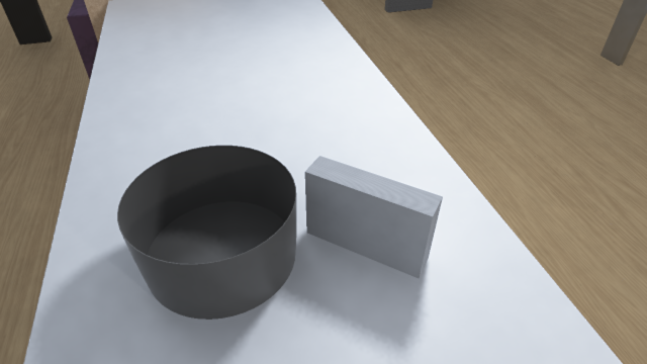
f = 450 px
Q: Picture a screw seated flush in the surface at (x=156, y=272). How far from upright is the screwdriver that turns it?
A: About 88 degrees
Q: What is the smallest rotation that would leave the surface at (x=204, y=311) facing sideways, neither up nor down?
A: About 4 degrees
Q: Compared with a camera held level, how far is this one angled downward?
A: About 40 degrees
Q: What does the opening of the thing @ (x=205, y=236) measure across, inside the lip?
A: About 24 cm
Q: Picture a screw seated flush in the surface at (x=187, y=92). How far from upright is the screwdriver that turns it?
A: About 0 degrees
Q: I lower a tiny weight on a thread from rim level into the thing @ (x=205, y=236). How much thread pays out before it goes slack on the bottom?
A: About 12 cm
